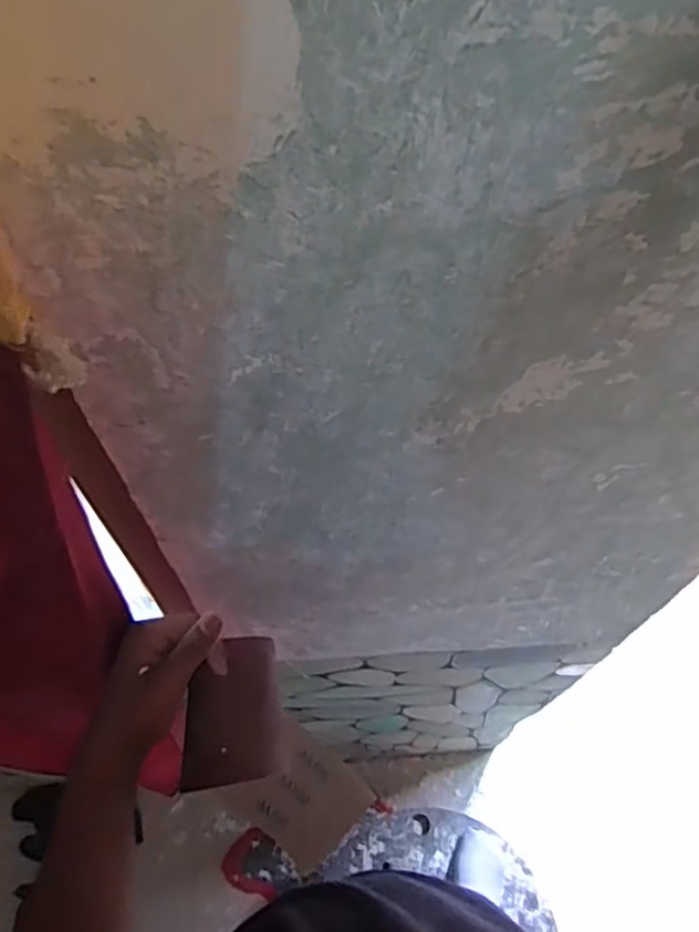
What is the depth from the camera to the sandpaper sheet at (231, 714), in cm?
49.4
